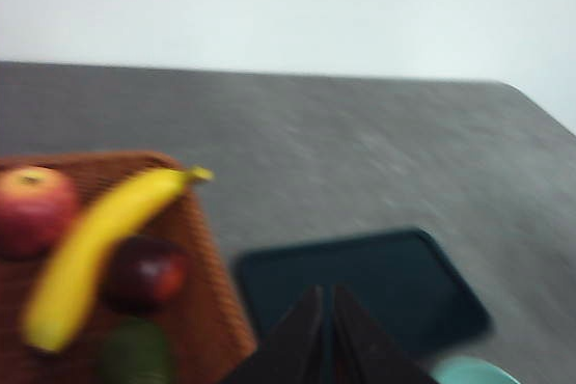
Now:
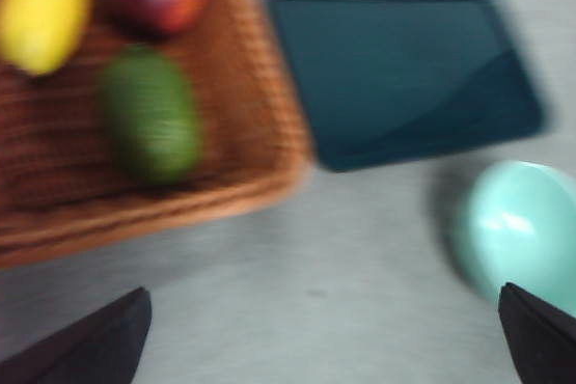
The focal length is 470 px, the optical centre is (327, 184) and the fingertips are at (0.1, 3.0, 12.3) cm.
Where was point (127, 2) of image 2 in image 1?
[126, 286]
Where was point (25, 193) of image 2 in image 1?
out of view
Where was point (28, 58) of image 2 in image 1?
[46, 340]
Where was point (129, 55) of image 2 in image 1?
[125, 324]
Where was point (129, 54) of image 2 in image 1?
[125, 325]
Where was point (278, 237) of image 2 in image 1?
out of view
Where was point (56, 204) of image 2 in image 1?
out of view
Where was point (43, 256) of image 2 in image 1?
out of view
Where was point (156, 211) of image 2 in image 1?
out of view
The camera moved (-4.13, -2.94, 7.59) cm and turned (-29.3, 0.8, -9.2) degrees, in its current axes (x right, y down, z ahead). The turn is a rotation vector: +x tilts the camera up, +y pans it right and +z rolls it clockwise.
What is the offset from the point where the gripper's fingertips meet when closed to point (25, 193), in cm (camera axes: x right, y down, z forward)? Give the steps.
Match in image 1: out of view, so can't triangulate
Estimated depth ≈ 26.7 cm
Right of the camera ≈ -17.0 cm
Down from the camera ≈ 0.5 cm
Offset = (right, down, depth) - fingertips = (-17.0, 0.5, 26.7) - (0.1, 3.0, 12.3) = (-17.1, -2.5, 14.4) cm
Between the fingers? no
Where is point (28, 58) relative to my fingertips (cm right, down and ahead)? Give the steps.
Match in image 1: (46, 340)
Lens distortion: small, but the parallax is too slight for a reliable depth
Estimated depth ≈ 26.4 cm
Right of the camera = (x - centre x) · depth / focal length = (28 - 327) · 26.4 / 470 = -16.8 cm
Down from the camera = (y - centre y) · depth / focal length = (58 - 184) · 26.4 / 470 = -7.1 cm
Offset = (right, down, depth) - fingertips = (-16.8, -7.1, 26.4) - (0.1, 3.0, 12.3) = (-16.9, -10.1, 14.1) cm
Between the fingers? no
